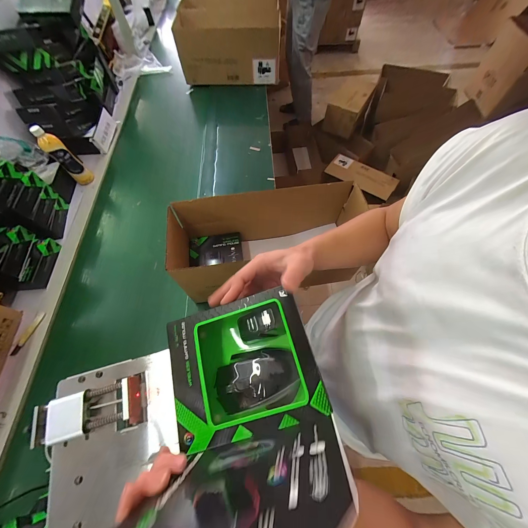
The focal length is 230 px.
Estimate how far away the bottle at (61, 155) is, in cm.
84.1
